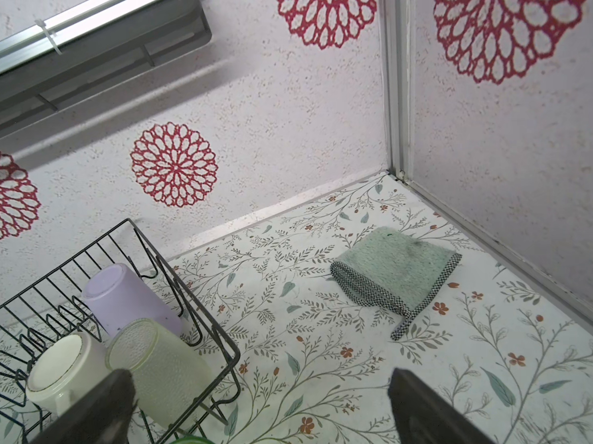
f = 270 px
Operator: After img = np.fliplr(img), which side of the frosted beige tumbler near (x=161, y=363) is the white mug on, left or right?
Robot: Right
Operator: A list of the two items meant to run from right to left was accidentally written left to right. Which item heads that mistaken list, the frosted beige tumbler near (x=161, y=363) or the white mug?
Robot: The white mug
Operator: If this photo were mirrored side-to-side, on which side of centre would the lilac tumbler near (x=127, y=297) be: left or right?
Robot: Right
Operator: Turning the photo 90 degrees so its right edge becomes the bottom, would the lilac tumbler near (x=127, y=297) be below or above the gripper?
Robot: Above
